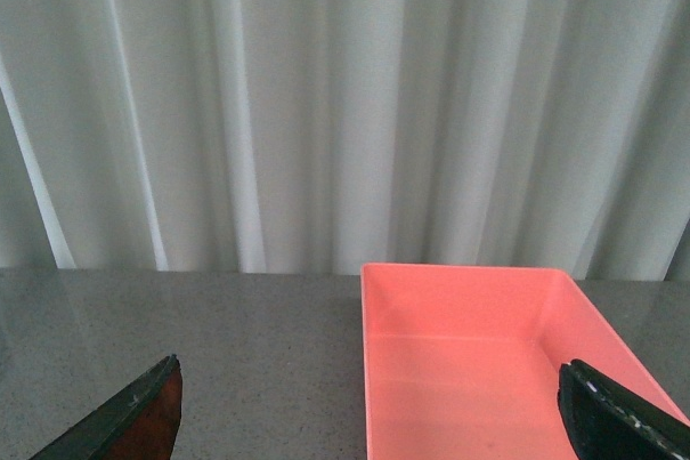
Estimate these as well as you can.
Still short of the salmon-pink rectangular bin seen at (473, 458) after the jaws advance 45 cm straight ahead? Answer: No.
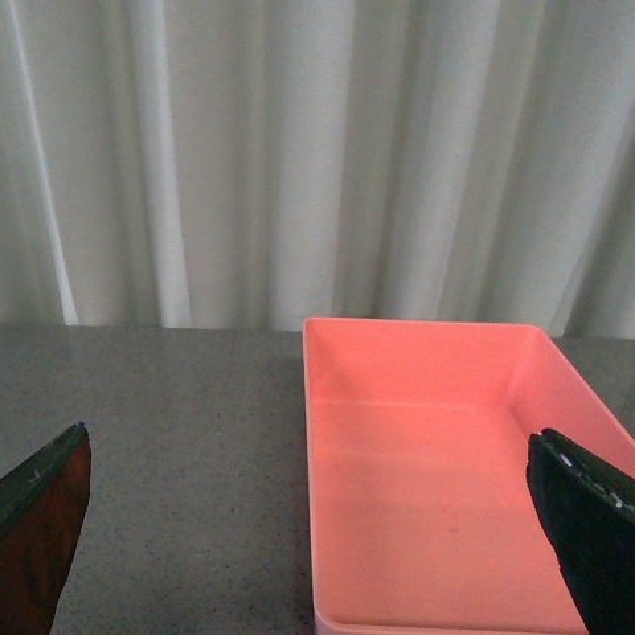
Still short of the salmon-pink rectangular bin seen at (431, 545) after the jaws advance 10 cm straight ahead? Answer: Yes.
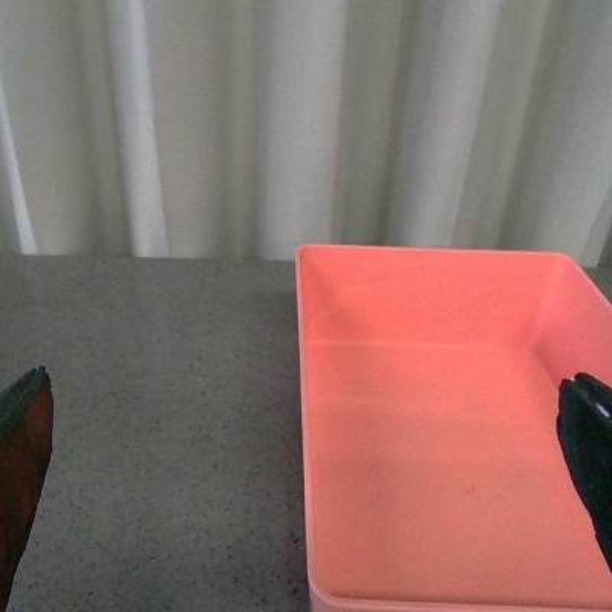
Still short of the salmon-pink rectangular bin seen at (444, 505) after the jaws advance 12 cm straight ahead? Answer: Yes.
